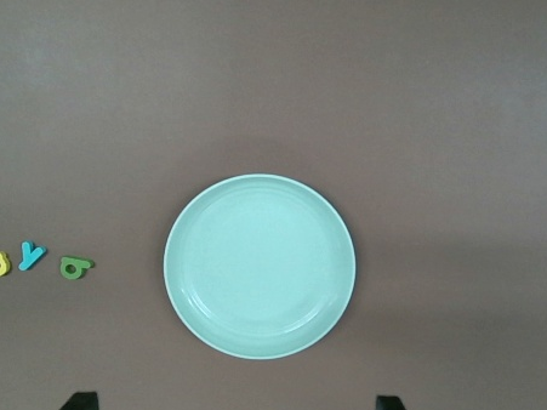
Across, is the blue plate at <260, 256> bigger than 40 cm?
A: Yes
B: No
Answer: B
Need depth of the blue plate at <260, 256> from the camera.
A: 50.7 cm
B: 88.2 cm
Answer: A
